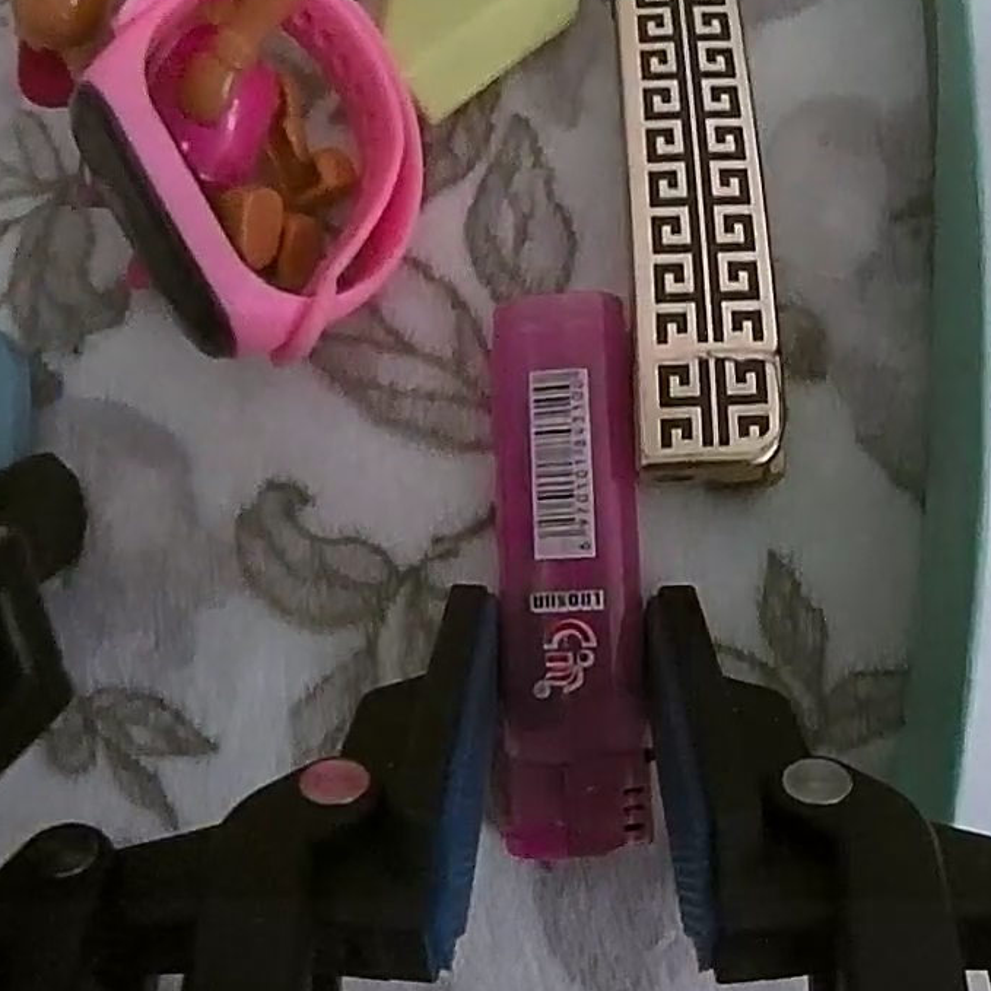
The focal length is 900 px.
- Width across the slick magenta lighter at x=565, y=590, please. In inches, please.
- 0.7 inches
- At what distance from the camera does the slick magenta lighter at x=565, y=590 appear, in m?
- 0.117 metres
